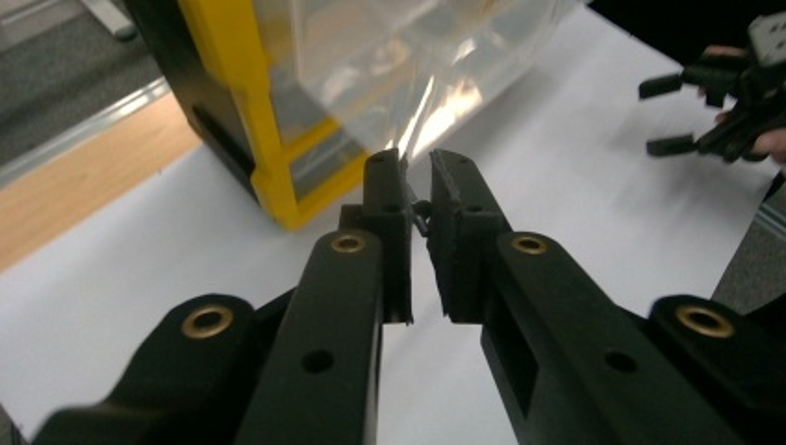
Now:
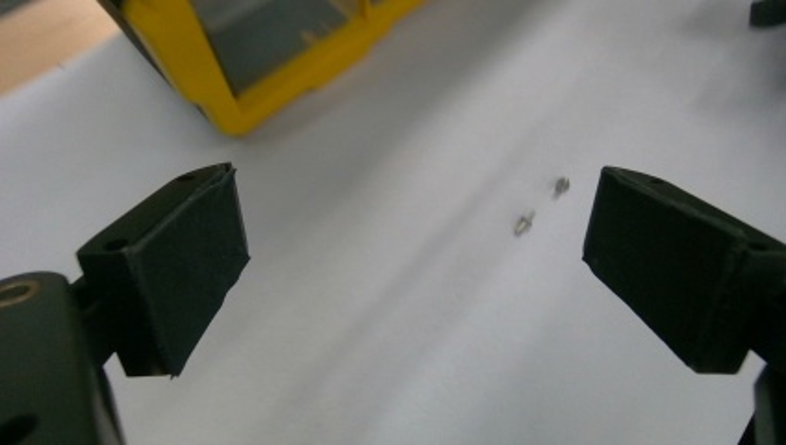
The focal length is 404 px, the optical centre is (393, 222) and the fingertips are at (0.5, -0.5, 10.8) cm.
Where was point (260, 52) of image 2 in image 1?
[314, 170]
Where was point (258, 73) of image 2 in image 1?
[312, 184]
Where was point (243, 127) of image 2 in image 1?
[299, 224]
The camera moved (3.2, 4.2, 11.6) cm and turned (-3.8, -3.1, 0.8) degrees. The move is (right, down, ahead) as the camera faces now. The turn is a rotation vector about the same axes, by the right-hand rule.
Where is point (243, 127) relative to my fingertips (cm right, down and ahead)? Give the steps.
In image 1: (299, 224)
Lens distortion: small
Corrected for the turn = (299, 224) rotated by (3.8, 3.1, -0.8) degrees = (321, 198)
Shift in x = 321 - 243 = 78 px
Pixels from centre = 321 - 393 = -72 px
Depth = (focal length * move right - pixels from centre * move ahead) / shift = (404 * 3.2 - (-72) * 11.6) / 78 = (1292.8 - (-835.2)) / 78 = 2128 / 78 = 27.3 cm
Right of the camera = (x - centre x) * depth / focal length = (243 - 393) * 27.3 / 404 = -10.1 cm
Down from the camera = (y - centre y) * depth / focal length = (127 - 222) * 27.3 / 404 = -6.4 cm
From the fingertips = (right, down, depth) - fingertips = (-10.1, -6.4, 27.3) - (0.5, -0.5, 10.8) = (-10.6, -5.9, 16.5) cm
If I closed now, would that point be between the fingertips? no
